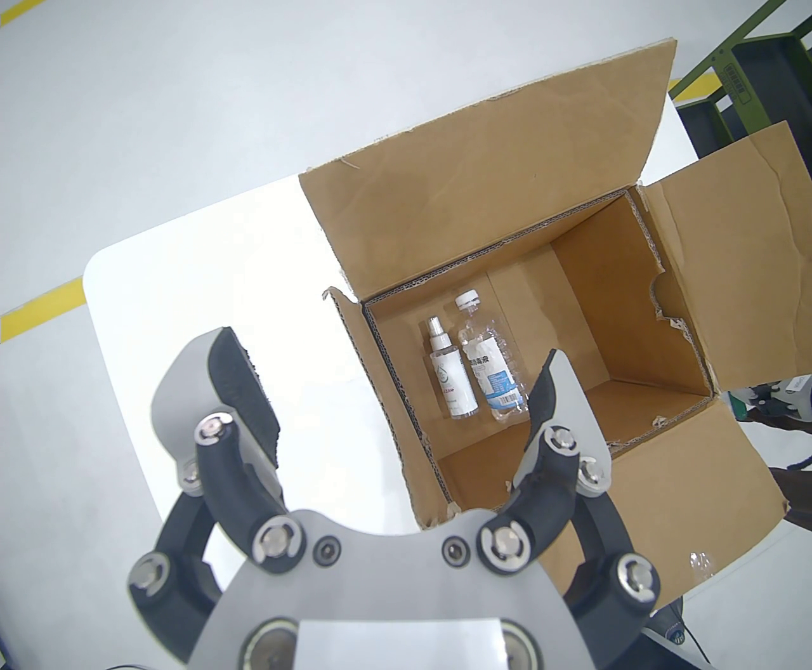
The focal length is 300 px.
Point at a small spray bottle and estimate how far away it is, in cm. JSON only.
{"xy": [452, 374], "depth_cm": 39.9}
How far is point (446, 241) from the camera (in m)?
0.263
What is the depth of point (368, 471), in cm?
43.6
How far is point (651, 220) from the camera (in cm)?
28.8
